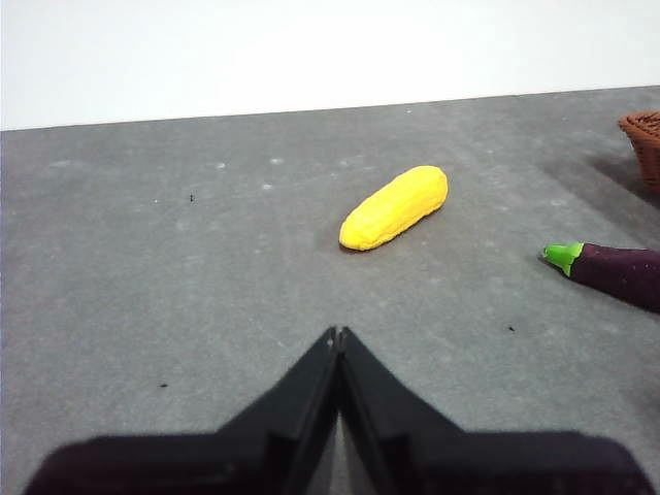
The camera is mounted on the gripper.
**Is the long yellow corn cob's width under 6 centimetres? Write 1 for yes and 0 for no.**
1

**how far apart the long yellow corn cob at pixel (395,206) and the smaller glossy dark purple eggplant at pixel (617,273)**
The vector from the long yellow corn cob to the smaller glossy dark purple eggplant has a length of 16.5 centimetres.

